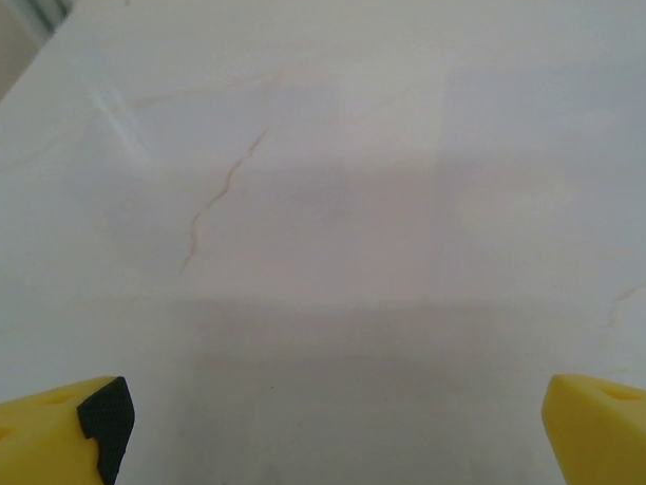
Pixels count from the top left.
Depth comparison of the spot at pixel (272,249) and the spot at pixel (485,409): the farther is the spot at pixel (272,249).
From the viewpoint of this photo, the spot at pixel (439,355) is 16cm away.
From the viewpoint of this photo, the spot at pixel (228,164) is 23cm away.
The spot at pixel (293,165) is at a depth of 22cm.
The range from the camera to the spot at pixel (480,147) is 21cm.
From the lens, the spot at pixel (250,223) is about 21cm away.
